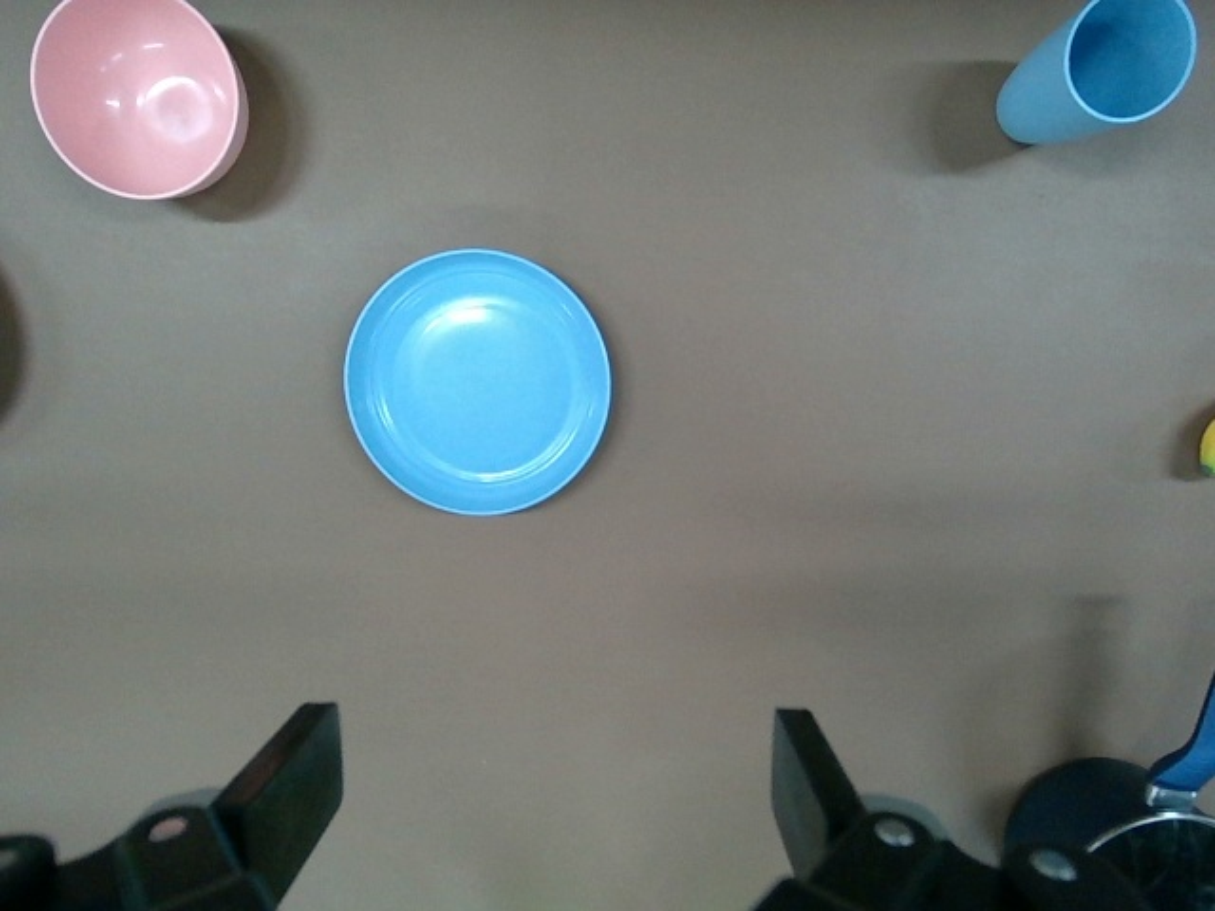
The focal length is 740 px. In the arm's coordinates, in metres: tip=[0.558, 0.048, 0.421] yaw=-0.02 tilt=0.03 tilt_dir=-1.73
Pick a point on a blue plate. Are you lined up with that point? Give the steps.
Blue plate: pixel (479, 380)
Where the gripper would land: (595, 457)
Error right in the picture ≈ -0.087 m
Error up in the picture ≈ 0.061 m
Picture right, in the arm's axes = (cos(yaw), sin(yaw)) = (cos(-0.02), sin(-0.02)) = (1.000, -0.020)
Picture up, in the arm's axes = (-sin(yaw), cos(yaw)) = (0.020, 1.000)
Move = error right × picture right + error up × picture up = -0.087 × (1.000, -0.020) + 0.061 × (0.020, 1.000) = (-0.086, 0.063) m
Target = tip + move = (0.558, 0.048) + (-0.086, 0.063) = (0.472, 0.111) m
Length of the move = √((-0.086)² + 0.063²) = 0.107 m
Lined up (within 0.02 m)? 0.107 ≥ 0.02, so no
